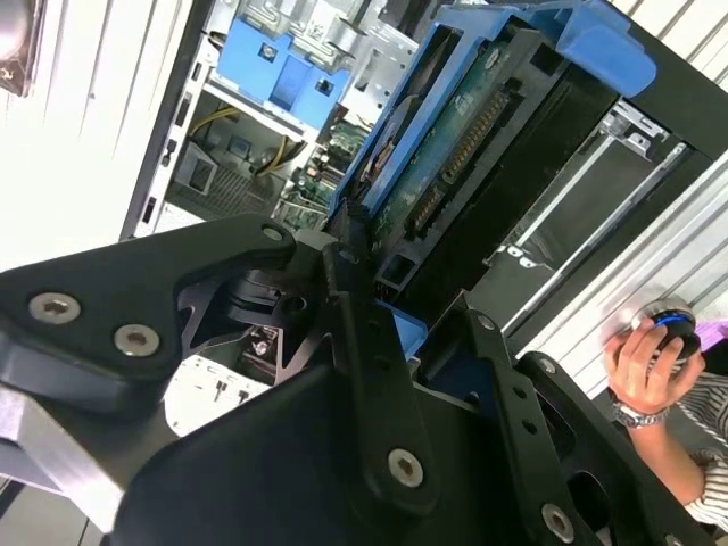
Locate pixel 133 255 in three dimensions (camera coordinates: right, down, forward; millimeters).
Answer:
(-43, -3, 84)

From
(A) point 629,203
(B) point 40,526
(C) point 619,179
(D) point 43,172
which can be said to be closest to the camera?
(A) point 629,203

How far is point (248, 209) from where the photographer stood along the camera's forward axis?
42.8 centimetres

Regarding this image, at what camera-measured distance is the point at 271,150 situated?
0.496 metres

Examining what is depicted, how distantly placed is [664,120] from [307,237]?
29.7 cm

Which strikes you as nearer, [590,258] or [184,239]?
[184,239]

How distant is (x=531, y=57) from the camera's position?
10.1cm

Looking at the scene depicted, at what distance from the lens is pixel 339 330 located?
92mm

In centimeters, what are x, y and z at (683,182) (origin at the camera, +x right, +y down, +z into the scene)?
(23.4, -6.4, 32.5)

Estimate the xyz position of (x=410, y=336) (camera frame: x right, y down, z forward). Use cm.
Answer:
(1.4, 1.9, 12.9)

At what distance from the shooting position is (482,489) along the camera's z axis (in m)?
0.077

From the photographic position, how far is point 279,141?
0.492 meters

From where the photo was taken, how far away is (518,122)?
10.6cm

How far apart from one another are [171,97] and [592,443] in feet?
1.073

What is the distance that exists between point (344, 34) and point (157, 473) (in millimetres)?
298

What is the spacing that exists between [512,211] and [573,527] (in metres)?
0.072

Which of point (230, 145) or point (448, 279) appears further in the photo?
point (230, 145)

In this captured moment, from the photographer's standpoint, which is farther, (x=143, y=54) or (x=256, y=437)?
(x=143, y=54)

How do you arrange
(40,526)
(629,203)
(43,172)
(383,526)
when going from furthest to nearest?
1. (40,526)
2. (43,172)
3. (629,203)
4. (383,526)

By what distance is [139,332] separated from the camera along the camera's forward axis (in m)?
0.070

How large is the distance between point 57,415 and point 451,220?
0.093 meters

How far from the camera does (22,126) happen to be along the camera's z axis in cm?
51.0
